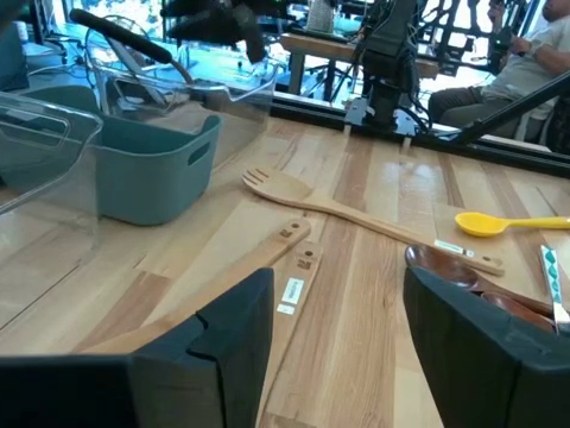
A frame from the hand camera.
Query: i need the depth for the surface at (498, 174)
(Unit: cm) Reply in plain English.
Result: The surface at (498, 174) has a depth from the camera of 61.4 cm.
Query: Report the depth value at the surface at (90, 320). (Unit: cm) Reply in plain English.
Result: The surface at (90, 320) sits 27.1 cm from the camera.
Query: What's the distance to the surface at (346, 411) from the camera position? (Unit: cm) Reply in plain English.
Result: The surface at (346, 411) appears at a camera distance of 23.0 cm.
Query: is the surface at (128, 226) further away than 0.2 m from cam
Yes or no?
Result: yes
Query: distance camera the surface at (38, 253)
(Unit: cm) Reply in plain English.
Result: From the lens, the surface at (38, 253) is about 32.3 cm away.
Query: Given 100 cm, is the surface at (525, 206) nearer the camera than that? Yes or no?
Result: yes
